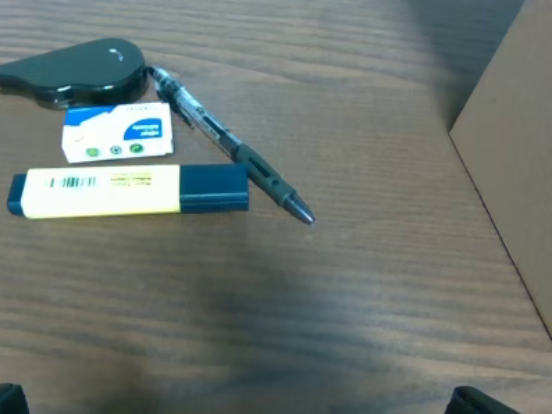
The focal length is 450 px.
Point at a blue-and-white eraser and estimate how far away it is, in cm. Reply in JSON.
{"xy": [110, 132], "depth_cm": 23.3}
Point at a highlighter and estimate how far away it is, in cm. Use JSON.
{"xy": [88, 192], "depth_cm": 21.5}
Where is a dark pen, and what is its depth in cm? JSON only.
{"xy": [175, 95], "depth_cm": 25.9}
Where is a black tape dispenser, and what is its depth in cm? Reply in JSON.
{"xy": [88, 74], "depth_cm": 25.3}
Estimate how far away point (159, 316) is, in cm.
19.9
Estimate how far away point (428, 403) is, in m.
0.18
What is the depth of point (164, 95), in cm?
26.3
